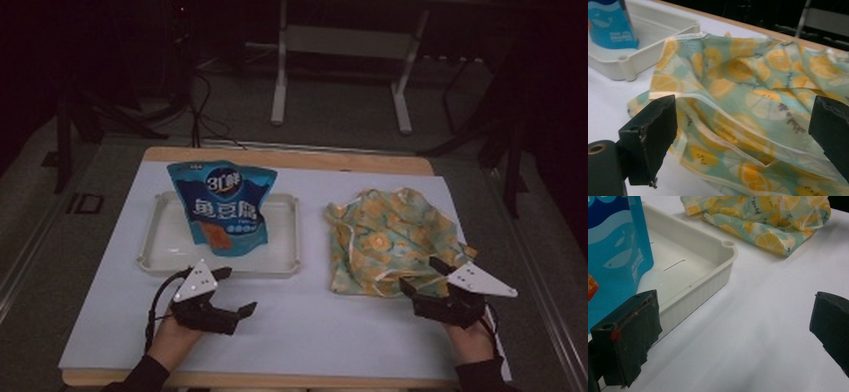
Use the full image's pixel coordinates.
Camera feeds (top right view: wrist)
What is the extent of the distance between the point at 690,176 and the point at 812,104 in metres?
0.179

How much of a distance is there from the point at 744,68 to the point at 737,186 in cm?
17.5

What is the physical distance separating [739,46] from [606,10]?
0.735 feet

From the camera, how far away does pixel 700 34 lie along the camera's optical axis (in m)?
0.204

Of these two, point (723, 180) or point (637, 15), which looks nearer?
point (723, 180)

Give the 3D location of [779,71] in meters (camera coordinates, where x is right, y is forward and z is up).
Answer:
(0.093, 0.268, 0.041)

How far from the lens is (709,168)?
0.532 ft

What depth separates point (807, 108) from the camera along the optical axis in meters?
0.236

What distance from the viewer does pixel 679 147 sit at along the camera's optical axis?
16.1cm

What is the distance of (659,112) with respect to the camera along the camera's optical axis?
0.077m

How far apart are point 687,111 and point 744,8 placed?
1900mm

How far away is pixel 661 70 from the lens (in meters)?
0.159

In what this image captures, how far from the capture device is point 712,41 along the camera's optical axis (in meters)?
0.217

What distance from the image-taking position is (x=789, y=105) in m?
0.242

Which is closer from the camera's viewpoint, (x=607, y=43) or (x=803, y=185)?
(x=803, y=185)

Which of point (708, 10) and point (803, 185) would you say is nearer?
point (803, 185)

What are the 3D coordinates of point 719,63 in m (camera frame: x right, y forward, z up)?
(0.002, 0.246, 0.048)

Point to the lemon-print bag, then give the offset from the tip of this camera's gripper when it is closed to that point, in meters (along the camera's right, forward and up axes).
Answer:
(764, 101), offset (0.020, 0.017, 0.004)
